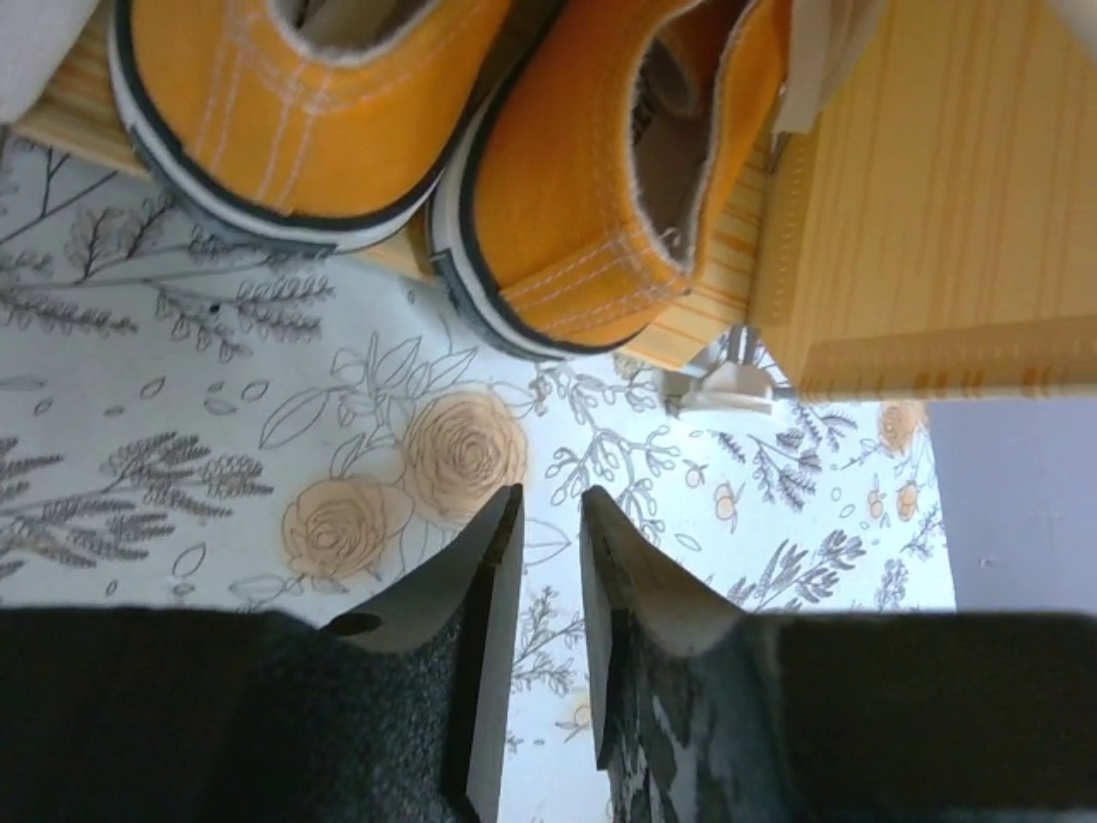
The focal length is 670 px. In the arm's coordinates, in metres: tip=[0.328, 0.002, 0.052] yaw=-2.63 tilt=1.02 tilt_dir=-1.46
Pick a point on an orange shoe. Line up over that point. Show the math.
Orange shoe: pixel (302, 119)
Where the gripper would land: (459, 489)
Gap right in the picture ≈ -0.061 m
Gap up in the picture ≈ 0.057 m
Picture right, in the arm's axes = (cos(yaw), sin(yaw)) = (cos(-2.63), sin(-2.63)) = (-0.872, -0.490)
Picture up, in the arm's axes = (-sin(yaw), cos(yaw)) = (0.490, -0.872)
Move = gap right × picture right + gap up × picture up = -0.061 × (-0.872, -0.490) + 0.057 × (0.490, -0.872) = (0.081, -0.020) m
New position = tip + move = (0.328, 0.002) + (0.081, -0.020) = (0.409, -0.018) m
Length of the move = √(0.081² + (-0.020)²) = 0.083 m
Lined up to begin with (within 0.02 m)? 0.083 ≥ 0.02, so no
